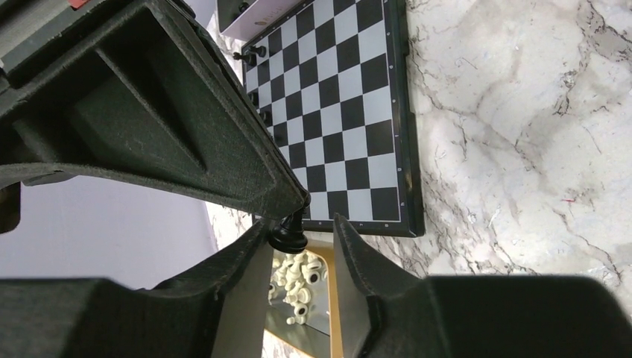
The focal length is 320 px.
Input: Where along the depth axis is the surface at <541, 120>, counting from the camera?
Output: The depth is 0.227 m.
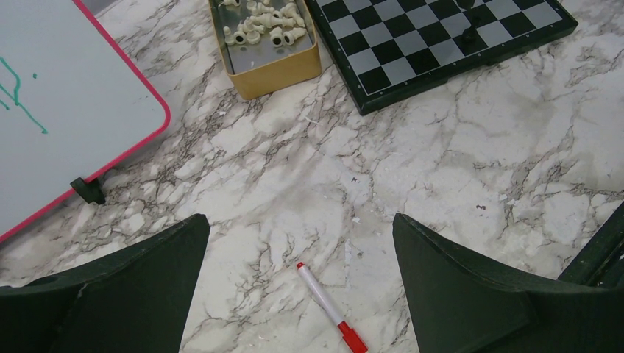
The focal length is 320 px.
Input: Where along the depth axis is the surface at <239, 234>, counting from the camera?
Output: The depth is 0.358 m.
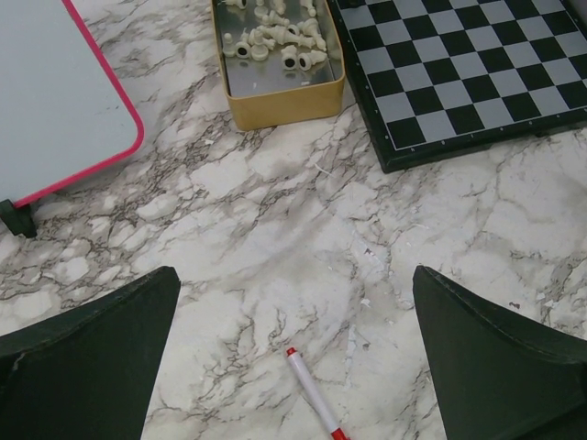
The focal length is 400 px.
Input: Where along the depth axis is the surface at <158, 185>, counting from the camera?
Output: The depth is 0.396 m.
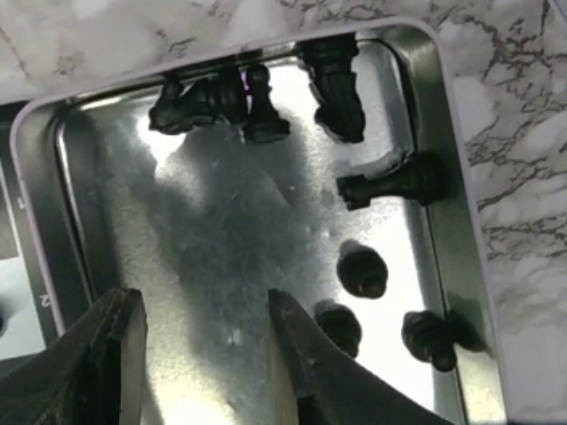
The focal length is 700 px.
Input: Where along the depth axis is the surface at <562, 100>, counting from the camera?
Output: The depth is 0.236 m.
